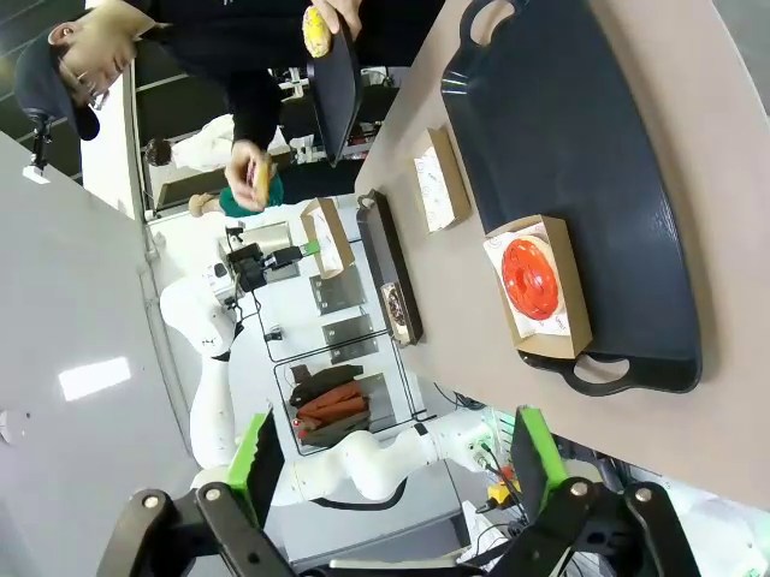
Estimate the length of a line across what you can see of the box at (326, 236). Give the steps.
Real size ≈ 15.2 cm
Opposite edges: (314, 199), (339, 273)
Apparent size = √((339 − 314)² + (273 − 199)²) = 78 px
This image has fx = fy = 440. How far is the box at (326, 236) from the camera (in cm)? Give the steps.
Distance from the camera = focal length × real size / apparent size = 440 × 15.2 / 78 = 85.7 cm
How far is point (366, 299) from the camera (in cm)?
461.7
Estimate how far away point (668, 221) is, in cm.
28.3
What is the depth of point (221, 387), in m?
0.804
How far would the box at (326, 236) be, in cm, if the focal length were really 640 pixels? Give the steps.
Distance from the camera = focal length × real size / apparent size = 640 × 15.2 / 78 = 124.7 cm
